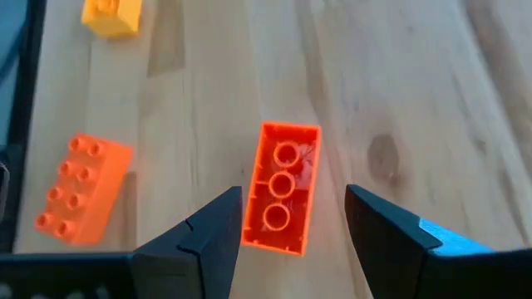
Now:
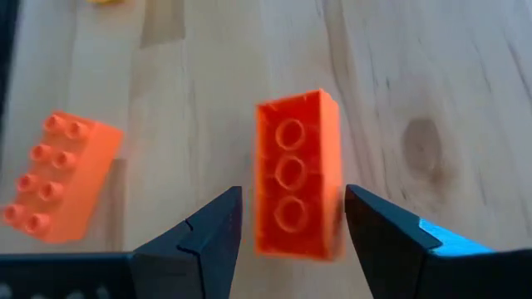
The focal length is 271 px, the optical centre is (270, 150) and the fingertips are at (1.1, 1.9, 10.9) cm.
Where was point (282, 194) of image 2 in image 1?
[272, 201]
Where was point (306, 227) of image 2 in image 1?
[287, 227]
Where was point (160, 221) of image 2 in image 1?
[166, 225]
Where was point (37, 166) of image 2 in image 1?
[64, 180]
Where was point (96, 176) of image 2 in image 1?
[111, 187]
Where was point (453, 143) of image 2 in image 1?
[408, 154]
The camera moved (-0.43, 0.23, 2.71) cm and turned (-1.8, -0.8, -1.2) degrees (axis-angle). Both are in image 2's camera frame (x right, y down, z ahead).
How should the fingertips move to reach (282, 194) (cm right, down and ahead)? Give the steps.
Same point in image 1: (272, 201)
Lens distortion: small
Corrected for the turn = (272, 201) rotated by (1.8, 0.8, 1.2) degrees = (275, 192)
Shift in x = 275 - 282 = -7 px, too small to triangulate
Depth by eye ≈ 10.2 cm
Right of the camera = (x - centre x) · depth / focal length = (282 - 270) · 10.2 / 271 = 0.5 cm
Down from the camera = (y - centre y) · depth / focal length = (194 - 150) · 10.2 / 271 = 1.7 cm
Offset = (right, down, depth) - fingertips = (0.5, 1.7, 10.2) - (1.1, 1.9, 10.9) = (-0.6, -0.2, -0.7) cm
Would closing now pinch that exact spot? yes
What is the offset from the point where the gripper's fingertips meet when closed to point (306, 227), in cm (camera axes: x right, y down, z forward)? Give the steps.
Same point in image 1: (287, 227)
Lens distortion: small
Corrected for the turn = (287, 227) rotated by (1.8, 0.8, 1.2) degrees = (289, 218)
Shift in x = 289 - 306 = -17 px
Pixels from centre = 289 - 270 = 19 px
Depth = (focal length · move right - pixels from centre · move ahead) / shift = (271 · (-0.43) - 19 · 2.71) / (-17) = (-116.53 - 51.49) / (-17) = -168.02 / (-17) = 9.9 cm
Right of the camera = (x - centre x) · depth / focal length = (306 - 270) · 9.9 / 271 = 1.3 cm
Down from the camera = (y - centre y) · depth / focal length = (227 - 150) · 9.9 / 271 = 2.8 cm
Offset = (right, down, depth) - fingertips = (1.3, 2.8, 9.9) - (1.1, 1.9, 10.9) = (0.2, 0.9, -1.0) cm
Would closing now pinch that exact spot? yes
